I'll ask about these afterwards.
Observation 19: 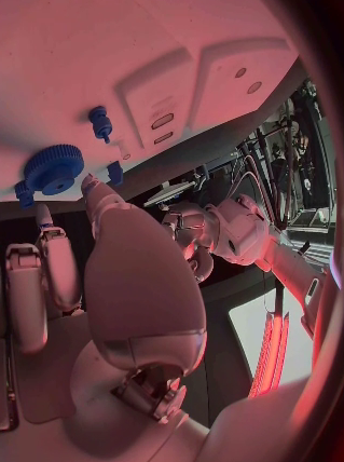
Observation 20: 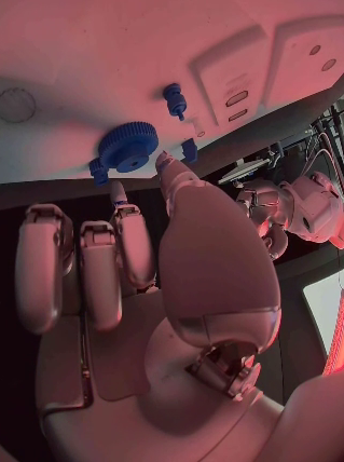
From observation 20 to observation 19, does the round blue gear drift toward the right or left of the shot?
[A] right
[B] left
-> [B] left
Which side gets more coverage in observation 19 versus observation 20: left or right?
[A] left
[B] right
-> [B] right
